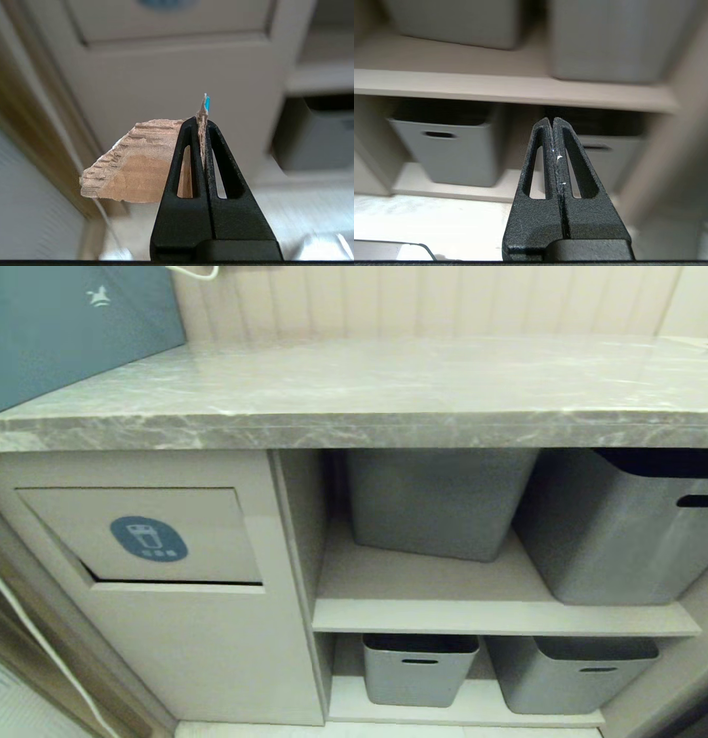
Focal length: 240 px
How far away from the viewer does the built-in trash bin located at x=169, y=19 sit? Reply in plain English.
Answer:
346 mm.
Does the gap between the lens and pixel x=79, y=153 exceed 260 mm? Answer yes or no.
Answer:
yes
Which is further into the scene, pixel x=88, y=207 or pixel x=297, y=12? Reply in plain English.
Answer:
Pixel x=88, y=207, by depth.
What's the depth of pixel x=316, y=49 in this frame? Reply in plain English.
Answer:
The camera is 565 mm from pixel x=316, y=49.
Please report the distance between the lens and pixel x=239, y=118. Reply in plain English.
Answer:
Estimated at 505 mm.
Compute the norm of the vector from the built-in trash bin located at x=169, y=19 to pixel x=297, y=12. Reply in plain English.
Answer:
The distance is about 182 mm.
How far off is pixel x=328, y=76 from whoever took this picture? Reply in plain English.
Answer:
It's 500 mm away.
